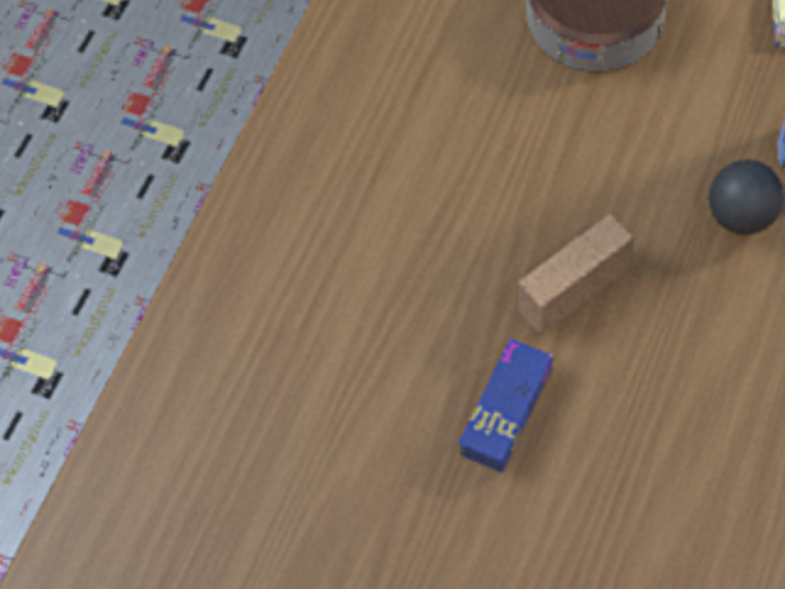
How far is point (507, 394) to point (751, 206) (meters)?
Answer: roughly 0.17 m
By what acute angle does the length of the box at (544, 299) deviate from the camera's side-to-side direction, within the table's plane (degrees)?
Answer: roughly 38 deg
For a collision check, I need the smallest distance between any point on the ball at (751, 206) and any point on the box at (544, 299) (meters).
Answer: roughly 0.05 m
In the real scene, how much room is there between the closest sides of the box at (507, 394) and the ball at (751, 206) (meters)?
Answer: roughly 0.13 m
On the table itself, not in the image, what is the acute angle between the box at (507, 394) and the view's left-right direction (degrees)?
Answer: roughly 64 deg
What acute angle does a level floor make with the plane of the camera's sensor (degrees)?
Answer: roughly 28 deg
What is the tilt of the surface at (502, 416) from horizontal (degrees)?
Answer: roughly 0 deg
